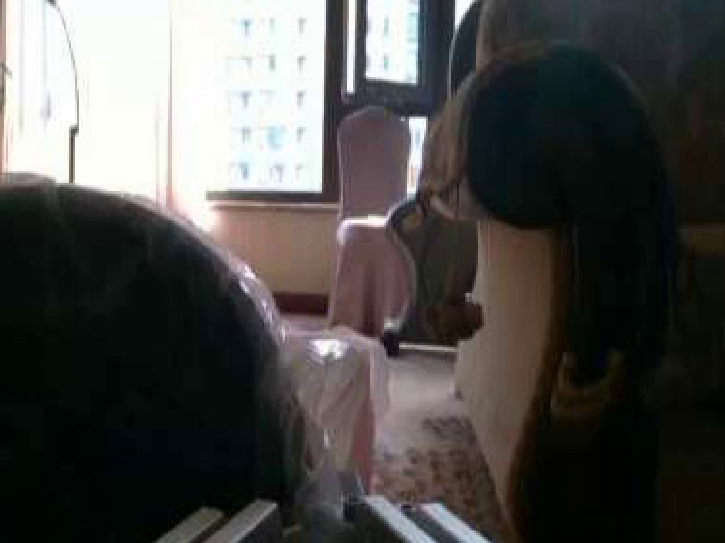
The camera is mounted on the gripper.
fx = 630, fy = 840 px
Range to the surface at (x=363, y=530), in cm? Its depth is about 19.5cm.
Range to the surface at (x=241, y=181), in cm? Its depth is about 374.9cm.
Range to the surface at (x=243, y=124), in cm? Its depth is about 373.1cm.
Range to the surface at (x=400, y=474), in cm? Its depth is about 147.3cm.
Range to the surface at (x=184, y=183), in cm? Its depth is about 355.1cm.
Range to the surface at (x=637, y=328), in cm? Its depth is about 100.8cm.
